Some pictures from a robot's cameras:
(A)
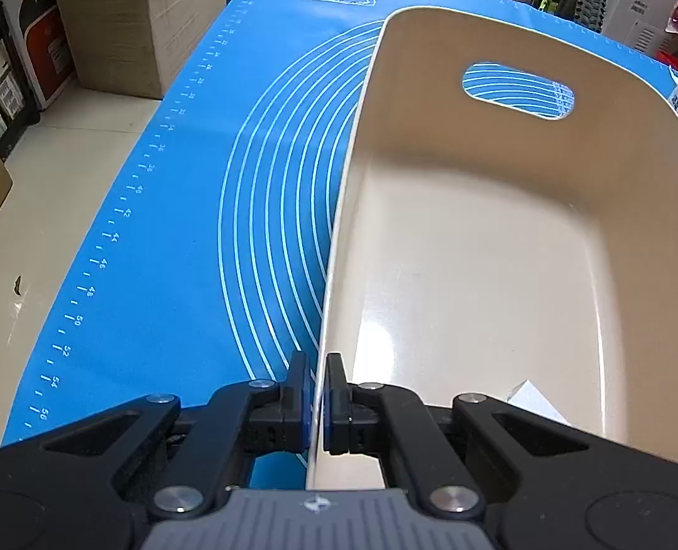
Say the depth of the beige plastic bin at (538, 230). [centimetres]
31.3 centimeters
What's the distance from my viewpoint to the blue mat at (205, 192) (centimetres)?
29.3 centimeters
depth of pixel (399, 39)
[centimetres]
24.2 centimeters
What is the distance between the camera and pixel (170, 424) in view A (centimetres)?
8.2 centimeters
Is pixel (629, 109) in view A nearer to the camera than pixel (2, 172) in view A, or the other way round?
Pixel (629, 109) in view A
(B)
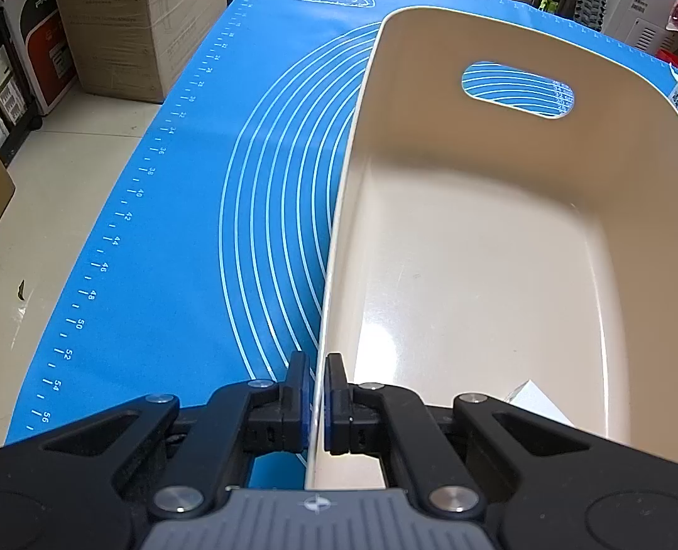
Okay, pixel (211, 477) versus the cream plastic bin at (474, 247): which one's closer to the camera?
Pixel (211, 477)
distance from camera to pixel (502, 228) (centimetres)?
30.8 centimeters
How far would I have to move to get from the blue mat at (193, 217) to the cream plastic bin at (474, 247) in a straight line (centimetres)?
18.2 centimeters
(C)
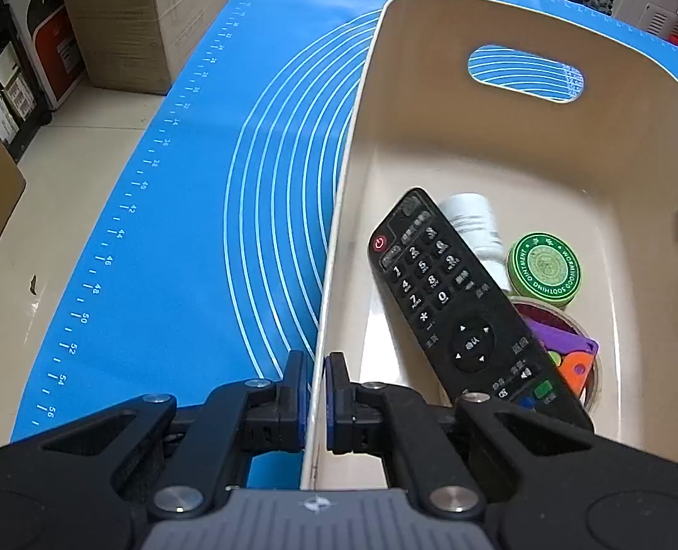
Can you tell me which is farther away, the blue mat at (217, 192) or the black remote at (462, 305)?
The blue mat
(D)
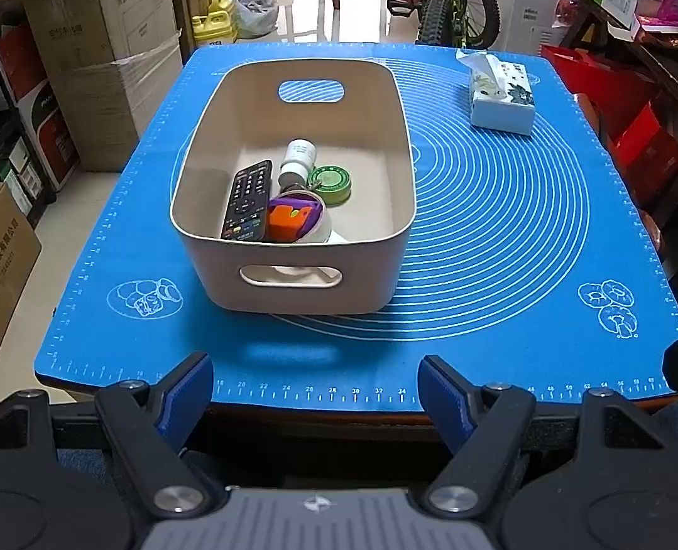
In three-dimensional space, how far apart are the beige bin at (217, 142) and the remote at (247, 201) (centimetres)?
8.0 centimeters
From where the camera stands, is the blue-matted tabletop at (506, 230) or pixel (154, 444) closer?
Pixel (154, 444)
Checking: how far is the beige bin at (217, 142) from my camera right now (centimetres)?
48.9 centimeters
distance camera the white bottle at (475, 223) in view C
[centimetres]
25.1 centimeters
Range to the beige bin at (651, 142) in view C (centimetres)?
24.7 centimeters
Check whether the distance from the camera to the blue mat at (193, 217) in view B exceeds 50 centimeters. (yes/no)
No
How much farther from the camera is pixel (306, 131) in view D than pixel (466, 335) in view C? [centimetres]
38.0 centimeters
